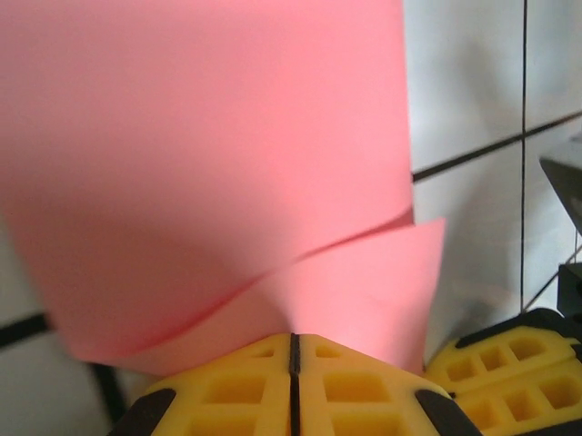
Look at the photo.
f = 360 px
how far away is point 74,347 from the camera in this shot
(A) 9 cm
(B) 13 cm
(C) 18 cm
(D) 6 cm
D

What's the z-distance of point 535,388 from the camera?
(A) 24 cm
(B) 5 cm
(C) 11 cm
C

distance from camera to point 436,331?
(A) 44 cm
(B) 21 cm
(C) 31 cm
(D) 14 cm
D

